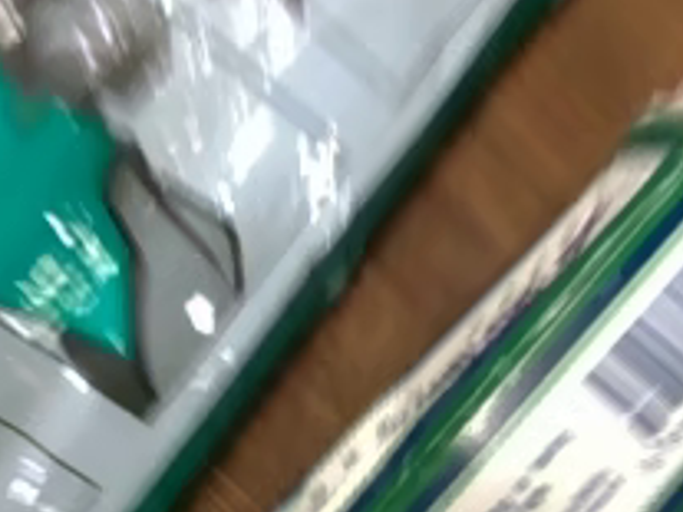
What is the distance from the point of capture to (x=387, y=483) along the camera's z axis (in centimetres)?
11.0

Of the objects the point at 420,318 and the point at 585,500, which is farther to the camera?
the point at 420,318

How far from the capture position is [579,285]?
0.11m

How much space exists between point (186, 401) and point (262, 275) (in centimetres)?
1.7

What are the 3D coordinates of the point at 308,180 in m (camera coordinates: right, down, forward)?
(-0.004, -0.009, 0.122)

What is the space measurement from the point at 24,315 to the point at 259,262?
0.03 m

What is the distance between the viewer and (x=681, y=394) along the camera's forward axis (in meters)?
0.11

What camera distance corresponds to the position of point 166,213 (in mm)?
118

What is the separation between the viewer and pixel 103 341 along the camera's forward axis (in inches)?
4.67

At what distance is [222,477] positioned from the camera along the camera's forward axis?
132 mm

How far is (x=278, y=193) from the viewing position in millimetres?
121

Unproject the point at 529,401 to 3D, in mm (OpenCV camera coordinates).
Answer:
(19, 15, 108)

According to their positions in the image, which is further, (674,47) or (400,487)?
(674,47)

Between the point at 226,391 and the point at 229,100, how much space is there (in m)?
0.03

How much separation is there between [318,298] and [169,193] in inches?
0.89

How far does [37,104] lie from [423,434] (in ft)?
0.18

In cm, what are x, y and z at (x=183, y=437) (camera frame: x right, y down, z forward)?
(-1.8, 2.1, 12.3)

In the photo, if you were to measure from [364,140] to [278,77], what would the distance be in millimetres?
12

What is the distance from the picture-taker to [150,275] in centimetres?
11.9

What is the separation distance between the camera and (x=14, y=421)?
117 millimetres

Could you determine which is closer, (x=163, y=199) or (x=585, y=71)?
(x=163, y=199)
